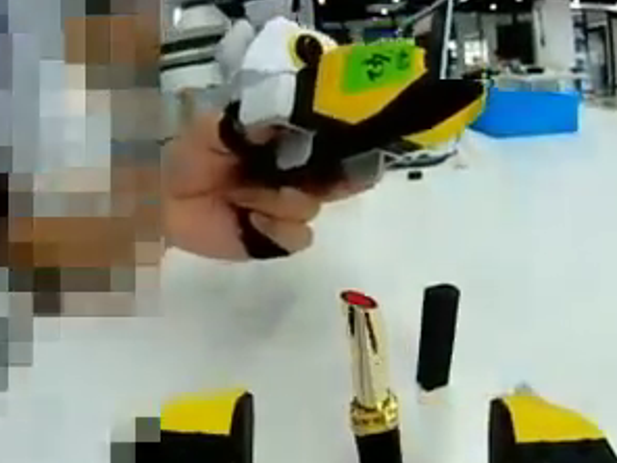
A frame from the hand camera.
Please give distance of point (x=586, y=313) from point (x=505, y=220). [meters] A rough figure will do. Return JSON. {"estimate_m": 0.18}
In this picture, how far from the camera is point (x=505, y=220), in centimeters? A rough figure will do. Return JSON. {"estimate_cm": 40}
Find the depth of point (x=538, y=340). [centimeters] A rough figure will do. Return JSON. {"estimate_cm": 22}
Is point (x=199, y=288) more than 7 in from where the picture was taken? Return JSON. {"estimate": true}
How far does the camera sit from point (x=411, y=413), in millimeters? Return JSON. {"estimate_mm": 190}
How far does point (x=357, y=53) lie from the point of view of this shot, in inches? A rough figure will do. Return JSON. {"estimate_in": 7}
